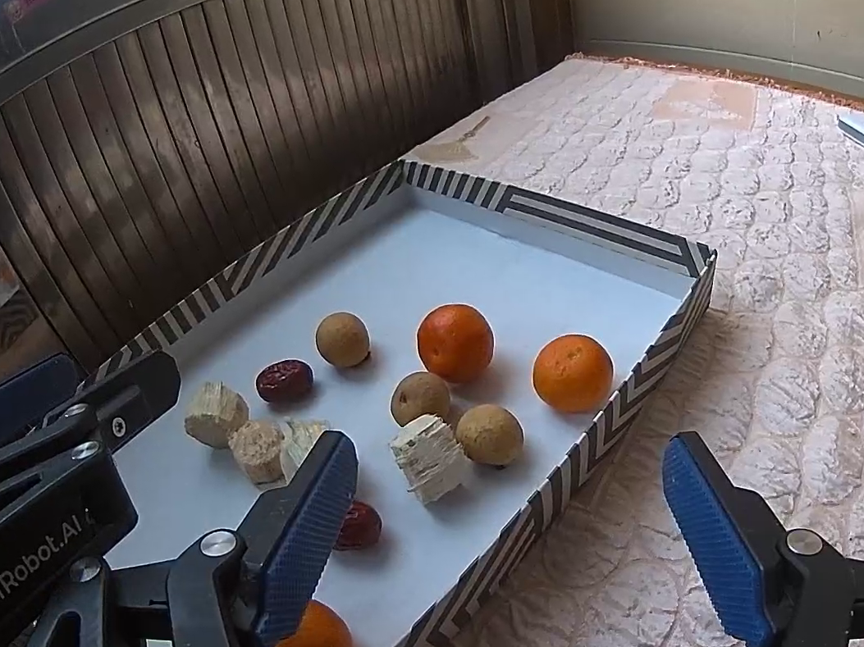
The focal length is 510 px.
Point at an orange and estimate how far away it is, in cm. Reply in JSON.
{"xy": [573, 369], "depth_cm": 19.3}
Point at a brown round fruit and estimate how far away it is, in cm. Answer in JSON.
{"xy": [340, 335], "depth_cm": 22.8}
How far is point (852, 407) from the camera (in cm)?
18.4
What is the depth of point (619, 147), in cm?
39.7
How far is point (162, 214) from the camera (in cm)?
35.7
